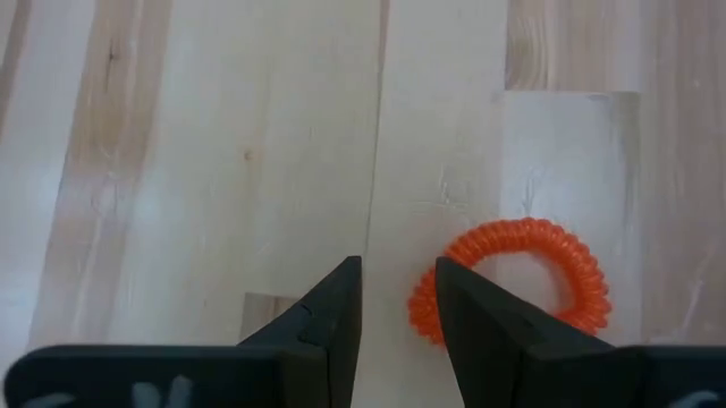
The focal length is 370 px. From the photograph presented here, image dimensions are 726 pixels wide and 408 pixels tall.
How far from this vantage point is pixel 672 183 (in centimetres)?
11.6

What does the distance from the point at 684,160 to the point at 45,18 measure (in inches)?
10.29

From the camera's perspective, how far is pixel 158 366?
36 millimetres

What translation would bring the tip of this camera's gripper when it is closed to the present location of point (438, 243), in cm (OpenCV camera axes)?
(1.4, -0.6, 1.5)

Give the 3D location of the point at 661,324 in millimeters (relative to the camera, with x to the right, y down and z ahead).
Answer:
(90, 36, 110)

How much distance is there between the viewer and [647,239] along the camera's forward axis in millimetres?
114

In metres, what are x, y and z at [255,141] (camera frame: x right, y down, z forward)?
(-0.042, -0.025, 0.141)

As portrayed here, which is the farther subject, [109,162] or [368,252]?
[109,162]

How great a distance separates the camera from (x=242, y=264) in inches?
5.30

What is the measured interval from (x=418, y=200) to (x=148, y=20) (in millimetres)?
139

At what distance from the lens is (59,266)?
14.7cm

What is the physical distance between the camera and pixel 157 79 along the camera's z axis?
152mm

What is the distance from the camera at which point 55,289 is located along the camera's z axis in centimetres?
14.6

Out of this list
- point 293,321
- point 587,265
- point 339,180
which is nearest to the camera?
point 293,321

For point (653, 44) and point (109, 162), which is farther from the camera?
point (109, 162)

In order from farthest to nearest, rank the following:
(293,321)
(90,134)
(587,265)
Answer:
(90,134) > (587,265) > (293,321)

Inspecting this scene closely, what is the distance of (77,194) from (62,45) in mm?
70

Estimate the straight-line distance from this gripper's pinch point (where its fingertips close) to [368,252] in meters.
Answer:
0.021

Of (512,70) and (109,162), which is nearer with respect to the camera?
(512,70)

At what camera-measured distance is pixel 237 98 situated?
14.5 centimetres

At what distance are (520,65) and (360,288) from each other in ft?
0.319

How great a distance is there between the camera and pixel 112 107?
15.4cm

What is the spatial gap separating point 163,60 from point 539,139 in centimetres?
15.1

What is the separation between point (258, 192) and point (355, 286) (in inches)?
2.68

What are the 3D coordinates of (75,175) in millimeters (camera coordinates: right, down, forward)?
(-120, -13, 152)

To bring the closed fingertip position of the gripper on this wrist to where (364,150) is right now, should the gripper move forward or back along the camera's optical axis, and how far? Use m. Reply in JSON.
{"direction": "forward", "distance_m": 0.024}

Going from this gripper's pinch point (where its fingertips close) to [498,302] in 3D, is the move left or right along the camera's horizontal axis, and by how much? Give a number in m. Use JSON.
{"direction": "right", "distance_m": 0.017}
